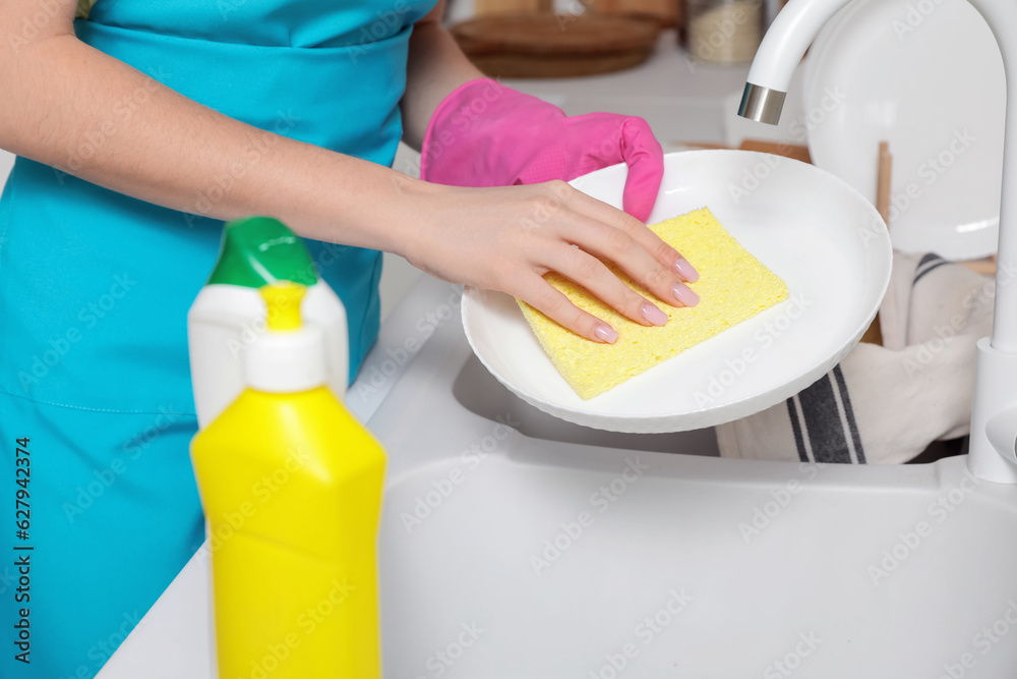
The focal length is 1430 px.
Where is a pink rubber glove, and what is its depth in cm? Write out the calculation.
Pixel: (536, 144)
Endpoints: (428, 129), (662, 162)
Span in pixels = sqrt((662 - 428)^2 + (162 - 129)^2) = 236 px
Actual span ≈ 17.2 cm
Distance = focal length * actual span / span in pixels = 1430 * 17.2 / 236 = 104.2 cm
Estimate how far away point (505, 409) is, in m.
1.098
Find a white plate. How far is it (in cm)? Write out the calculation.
Pixel: (777, 337)
Endpoints: (515, 392), (881, 224)
Span in pixels = sqrt((881 - 515)^2 + (392 - 224)^2) = 403 px
Actual span ≈ 25.9 cm
Distance = focal length * actual span / span in pixels = 1430 * 25.9 / 403 = 91.9 cm
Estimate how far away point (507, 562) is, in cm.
93.6
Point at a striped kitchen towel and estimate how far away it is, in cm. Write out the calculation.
Pixel: (886, 378)
Endpoints: (723, 455), (1016, 272)
Span in pixels = sqrt((1016 - 723)^2 + (455 - 272)^2) = 345 px
Actual span ≈ 23.7 cm
Distance = focal length * actual span / span in pixels = 1430 * 23.7 / 345 = 98.2 cm
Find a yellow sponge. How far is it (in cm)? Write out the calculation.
Pixel: (685, 326)
Endpoints: (553, 362), (759, 261)
Span in pixels = sqrt((759 - 553)^2 + (362 - 261)^2) = 229 px
Actual span ≈ 14.7 cm
Distance = focal length * actual span / span in pixels = 1430 * 14.7 / 229 = 91.8 cm
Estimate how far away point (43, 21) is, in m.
0.800
